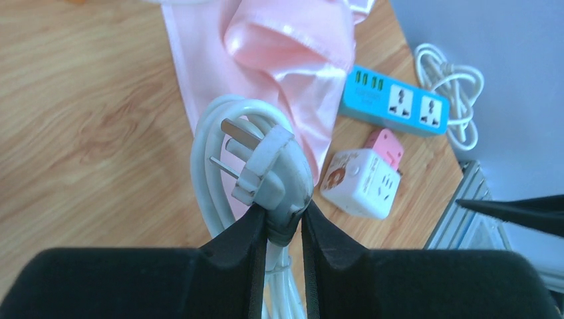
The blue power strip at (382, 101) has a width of 5.5 centimeters.
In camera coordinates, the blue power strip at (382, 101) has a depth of 32.5 centimeters.
